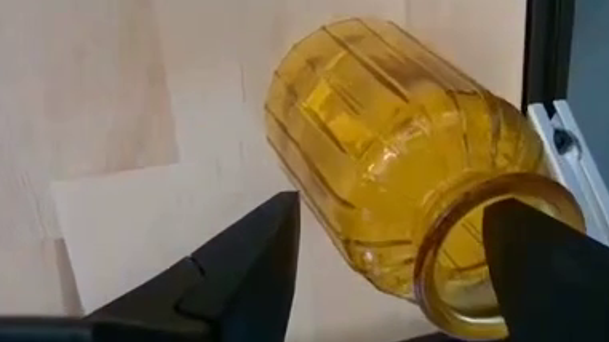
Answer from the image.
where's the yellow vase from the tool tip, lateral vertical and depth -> Right 0.1 inches, up 0.5 inches, forward 0.2 inches.
